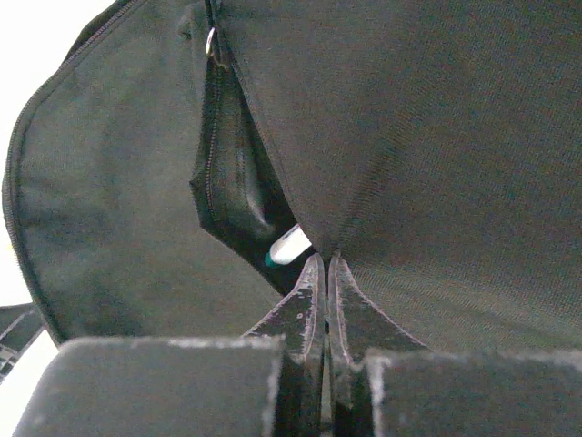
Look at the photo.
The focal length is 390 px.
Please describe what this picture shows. A gripper is positioned against a dark fabric item with a zippered opening, from which the end of a white object with a green tip protrudes.
Estimate the true distance between the pocket slit near column 234, row 192 and the white marker near column 288, row 244. (Unit: m) 0.041 m
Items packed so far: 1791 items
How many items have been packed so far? So far, 1791 items have been packed.
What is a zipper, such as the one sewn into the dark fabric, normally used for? Opening and closing fabric
Between the spot at column 191, row 361 and the white marker near column 288, row 244, how much farther out is the latter (m)? 0.179 m
Find the distance between the spot at column 175, row 243 and the spot at column 220, row 191. (Unit: m) 0.066 m
Quick one: depth of the spot at column 386, row 249 (m)? 0.196 m
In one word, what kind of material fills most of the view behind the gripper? Fabric
